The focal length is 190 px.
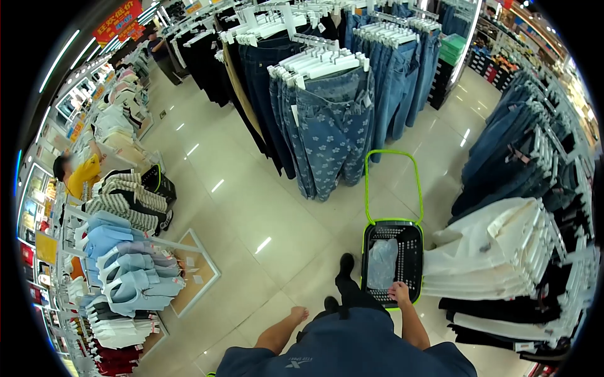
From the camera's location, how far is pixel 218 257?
1.640 m

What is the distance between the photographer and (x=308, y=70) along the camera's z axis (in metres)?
0.552

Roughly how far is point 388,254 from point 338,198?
24.79 inches

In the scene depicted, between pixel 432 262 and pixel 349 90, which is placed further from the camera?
pixel 432 262

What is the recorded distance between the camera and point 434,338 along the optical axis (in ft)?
3.847

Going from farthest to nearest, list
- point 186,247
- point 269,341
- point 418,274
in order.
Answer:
point 186,247 > point 418,274 > point 269,341

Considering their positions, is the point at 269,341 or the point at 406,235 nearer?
the point at 269,341

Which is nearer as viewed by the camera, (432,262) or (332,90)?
(332,90)

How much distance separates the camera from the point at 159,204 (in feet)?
3.934

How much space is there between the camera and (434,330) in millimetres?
1183

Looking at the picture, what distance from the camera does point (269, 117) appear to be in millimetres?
852

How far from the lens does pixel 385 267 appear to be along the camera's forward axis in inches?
52.88

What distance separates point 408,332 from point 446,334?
1.329 metres

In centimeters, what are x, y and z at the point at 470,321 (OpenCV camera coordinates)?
(90.2, 67.5, 64.8)

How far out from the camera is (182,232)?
175.7 centimetres

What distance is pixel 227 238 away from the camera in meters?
1.735

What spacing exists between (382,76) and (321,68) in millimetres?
473

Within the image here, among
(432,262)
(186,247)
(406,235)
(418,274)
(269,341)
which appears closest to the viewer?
(269,341)

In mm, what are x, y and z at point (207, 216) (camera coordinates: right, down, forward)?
(-1113, 145, 1852)

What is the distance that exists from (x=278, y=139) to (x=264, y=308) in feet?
4.271

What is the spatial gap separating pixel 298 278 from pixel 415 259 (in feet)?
2.906

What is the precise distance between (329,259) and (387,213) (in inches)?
23.70

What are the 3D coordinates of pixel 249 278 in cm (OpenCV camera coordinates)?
(-53.5, 64.6, 150.1)
